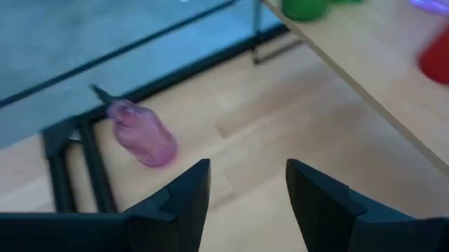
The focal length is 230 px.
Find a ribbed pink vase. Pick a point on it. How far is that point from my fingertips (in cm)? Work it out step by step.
Where the fingertips would meet: at (247, 167), depth ≈ 11.0 cm
Ribbed pink vase: at (144, 136), depth ≈ 29.0 cm
Ahead = object depth - fingertip depth = 29.0 - 11.0 = 18.0 cm
Right of the fingertips ≈ -11.5 cm
Down from the fingertips ≈ -0.8 cm
Distance = √(ahead² + right² + down²) = √(18.0² + (-11.5)² + (-0.8)²) = 21.4 cm
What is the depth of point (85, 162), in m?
0.36
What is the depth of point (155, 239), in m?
0.04
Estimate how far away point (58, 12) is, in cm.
198.3
